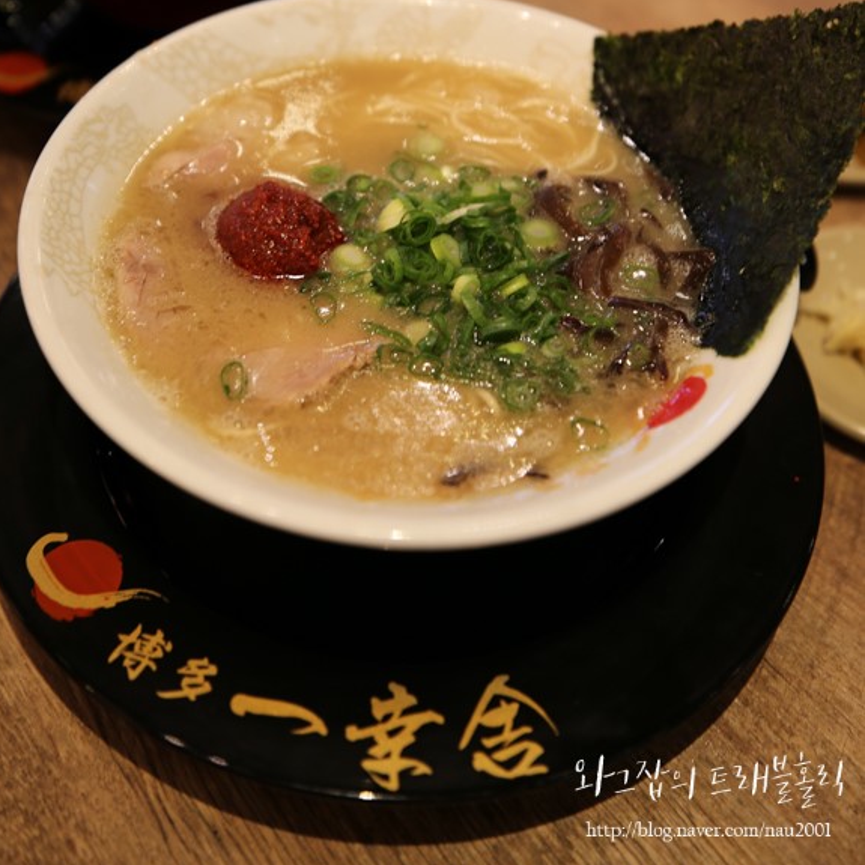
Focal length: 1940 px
The depth at the red chili paste is 0.573 m.
The spot at <54, 552> and the black lacquer tray located at <372, 614> sit about 0.088 m from each other.
The distance between the lens and the black lacquer tray located at <372, 614> is 0.523 m.
